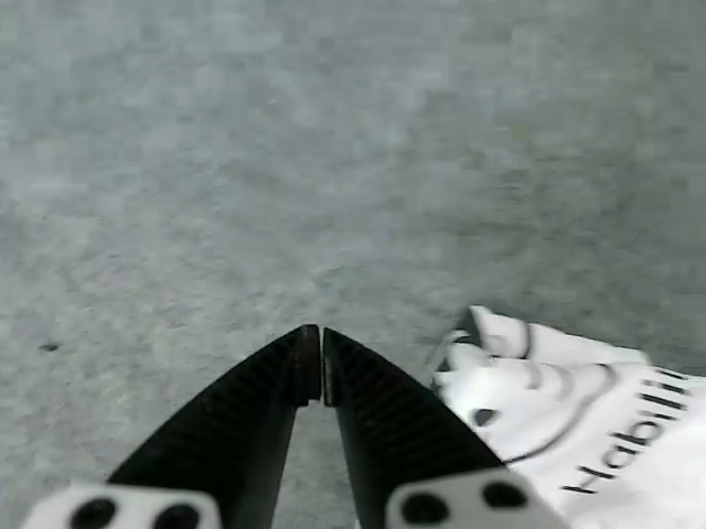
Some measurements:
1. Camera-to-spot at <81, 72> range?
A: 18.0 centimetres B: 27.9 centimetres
A
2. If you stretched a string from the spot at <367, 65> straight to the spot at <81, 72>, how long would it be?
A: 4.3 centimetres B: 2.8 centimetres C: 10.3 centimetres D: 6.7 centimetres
C
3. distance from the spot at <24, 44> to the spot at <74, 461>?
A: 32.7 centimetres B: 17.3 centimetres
B
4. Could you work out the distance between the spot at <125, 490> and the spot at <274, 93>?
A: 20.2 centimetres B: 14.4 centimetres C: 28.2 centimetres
B
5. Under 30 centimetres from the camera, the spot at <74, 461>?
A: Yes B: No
A
